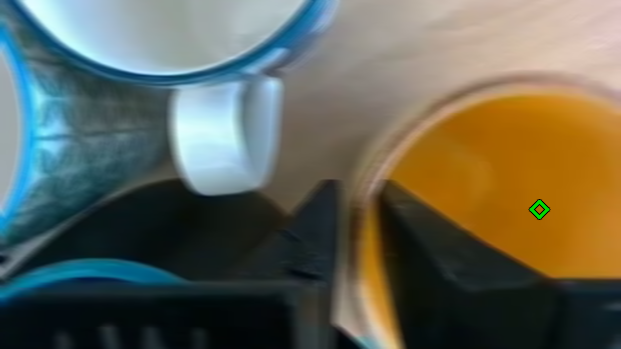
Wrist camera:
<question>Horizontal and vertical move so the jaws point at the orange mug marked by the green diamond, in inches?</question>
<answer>Right: 2.7 inches, down: 0.9 inches.</answer>
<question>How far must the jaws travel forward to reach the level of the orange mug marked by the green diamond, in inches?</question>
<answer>Approx. 1.4 inches.</answer>
